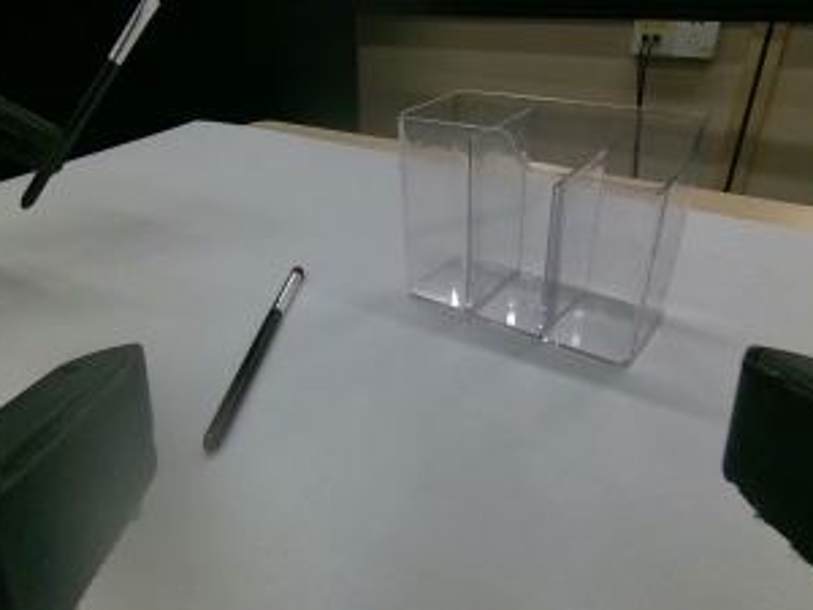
Exceeds 0.2 m in width: the organizer at (x=546, y=180)?
Answer: No
